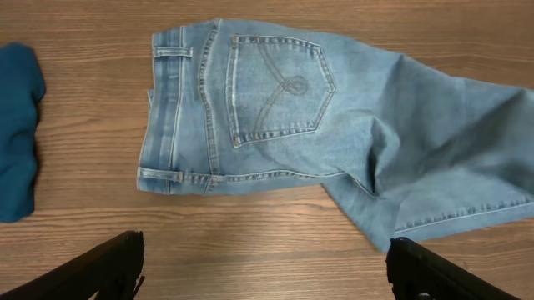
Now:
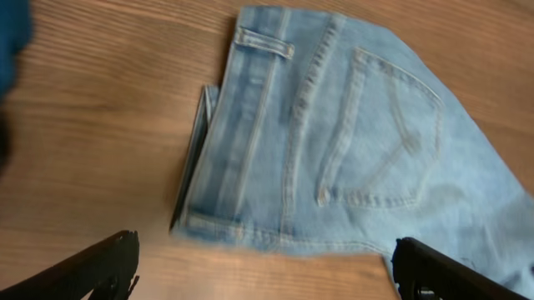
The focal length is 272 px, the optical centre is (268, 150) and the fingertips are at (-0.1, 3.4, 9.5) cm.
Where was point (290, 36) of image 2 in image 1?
[189, 43]
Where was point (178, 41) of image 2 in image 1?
[128, 68]
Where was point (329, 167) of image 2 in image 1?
[230, 119]
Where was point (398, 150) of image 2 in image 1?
[279, 93]
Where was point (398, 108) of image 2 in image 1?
[272, 63]
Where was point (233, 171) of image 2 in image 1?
[167, 136]
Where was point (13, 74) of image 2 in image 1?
[38, 114]
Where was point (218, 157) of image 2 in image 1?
[156, 130]
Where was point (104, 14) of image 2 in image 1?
[81, 66]
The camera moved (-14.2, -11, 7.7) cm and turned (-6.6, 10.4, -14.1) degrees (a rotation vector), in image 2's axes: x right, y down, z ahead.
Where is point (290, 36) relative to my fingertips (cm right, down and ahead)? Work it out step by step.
Same point in image 1: (189, 43)
Lens distortion: small
With the camera's turn undone = (189, 43) rotated by (6.6, -10.4, 14.1) degrees = (163, -29)
Disparity in x = 163 − 290 = -127 px
Pixels from centre = 163 − 268 = -105 px
Depth = (focal length × move right − pixels from centre × move ahead) ÷ disparity = (272 × (-14.2) − (-105) × 7.7) ÷ (-127) = (-3862.4 − (-808.5)) ÷ (-127) = -3053.9 ÷ (-127) = 24.0 cm
Right of the camera = (x − centre x) × depth ÷ focal length = (290 − 268) × 24.0 ÷ 272 = 1.9 cm
Down from the camera = (y − centre y) × depth ÷ focal length = (36 − 150) × 24.0 ÷ 272 = -10.1 cm
From the fingertips = (right, down, depth) − fingertips = (1.9, -10.1, 24.0) − (-0.1, 3.4, 9.5) = (2.0, -13.5, 14.5) cm
Would closing now pinch that exact spot? no
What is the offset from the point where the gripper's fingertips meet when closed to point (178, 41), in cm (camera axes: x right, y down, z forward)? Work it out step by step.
Same point in image 1: (128, 68)
Lens distortion: small
With the camera's turn undone = (128, 68) rotated by (6.6, -10.4, 14.1) degrees = (83, -24)
Disparity in x = 83 − 178 = -95 px
Pixels from centre = 83 − 268 = -185 px
Depth = (focal length × move right − pixels from centre × move ahead) ÷ disparity = (272 × (-14.2) − (-185) × 7.7) ÷ (-95) = (-3862.4 − (-1424.5)) ÷ (-95) = -2437.9 ÷ (-95) = 25.7 cm
Right of the camera = (x − centre x) × depth ÷ focal length = (178 − 268) × 25.7 ÷ 272 = -8.5 cm
Down from the camera = (y − centre y) × depth ÷ focal length = (41 − 150) × 25.7 ÷ 272 = -10.3 cm
From the fingertips = (right, down, depth) − fingertips = (-8.5, -10.3, 25.7) − (-0.1, 3.4, 9.5) = (-8.4, -13.7, 16.2) cm
Would closing now pinch that exact spot? no
